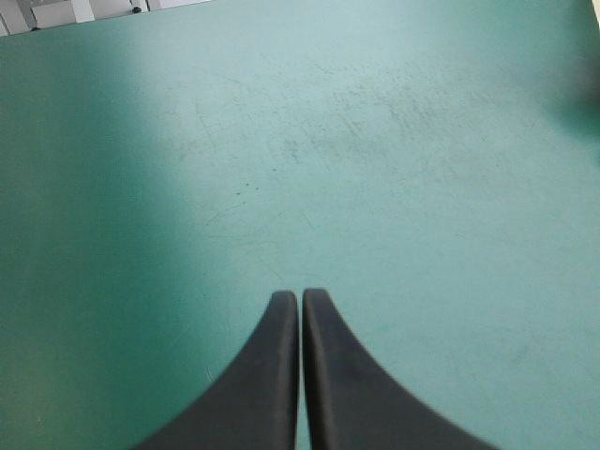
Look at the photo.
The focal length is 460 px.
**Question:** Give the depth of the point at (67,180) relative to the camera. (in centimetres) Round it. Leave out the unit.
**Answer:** 42

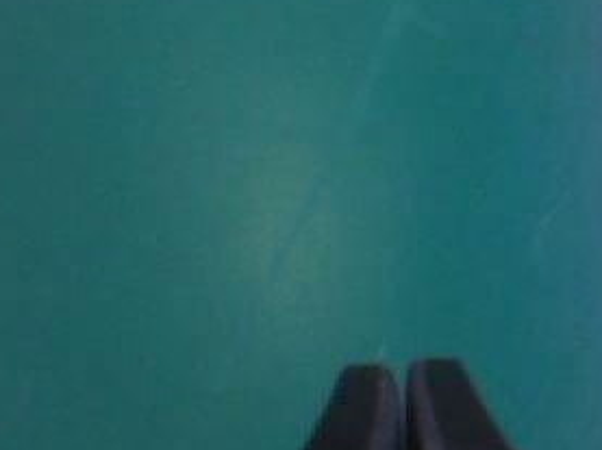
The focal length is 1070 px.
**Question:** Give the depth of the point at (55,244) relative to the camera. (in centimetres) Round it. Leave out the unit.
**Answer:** 34

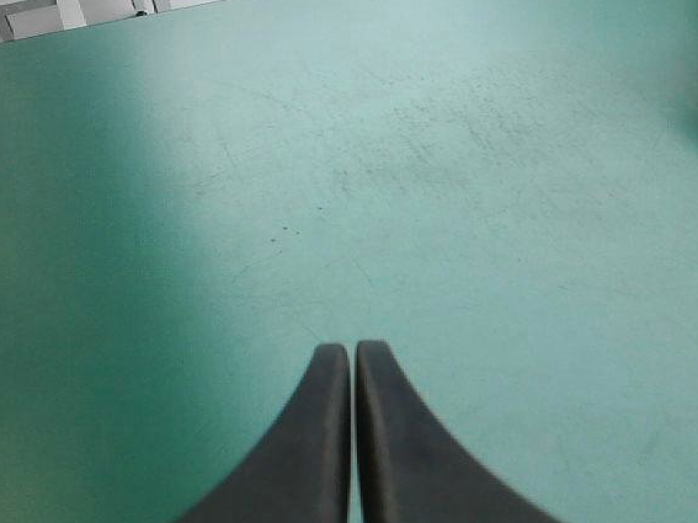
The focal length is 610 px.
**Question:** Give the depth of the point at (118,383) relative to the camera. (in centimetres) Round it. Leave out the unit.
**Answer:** 33

